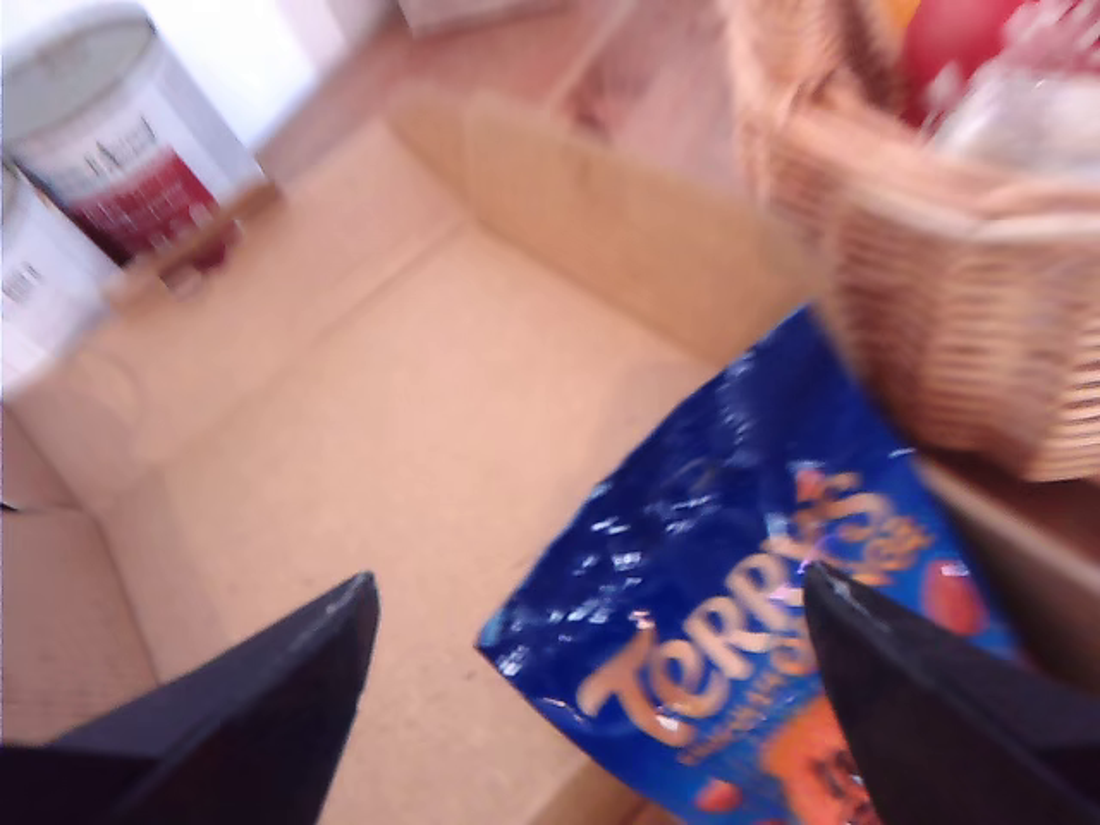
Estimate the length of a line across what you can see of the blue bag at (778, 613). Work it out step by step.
True span ≈ 10.2 cm
Edges: (617, 776), (918, 474)
Apparent span = √((918 − 617)² + (776 − 474)²) = 426 px
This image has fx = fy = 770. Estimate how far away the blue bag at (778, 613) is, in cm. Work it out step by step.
Distance = focal length × true span ÷ apparent span = 770 × 10.2 ÷ 426 = 18.4 cm
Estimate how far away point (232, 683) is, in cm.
9.3
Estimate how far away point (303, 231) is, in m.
0.343
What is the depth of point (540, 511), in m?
0.239
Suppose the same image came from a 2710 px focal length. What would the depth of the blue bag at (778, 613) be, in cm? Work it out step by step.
Distance = focal length × true span ÷ apparent span = 2710 × 10.2 ÷ 426 = 64.9 cm
